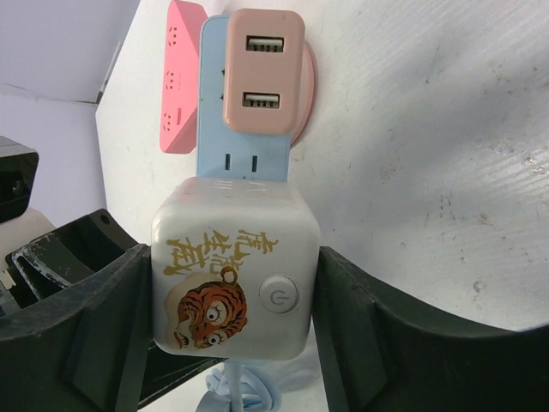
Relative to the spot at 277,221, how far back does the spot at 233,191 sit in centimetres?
About 2.1 centimetres
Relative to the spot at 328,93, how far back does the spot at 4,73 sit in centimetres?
About 42.4 centimetres
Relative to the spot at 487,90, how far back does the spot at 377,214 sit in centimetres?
About 5.2 centimetres
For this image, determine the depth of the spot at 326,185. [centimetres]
About 28.0 centimetres
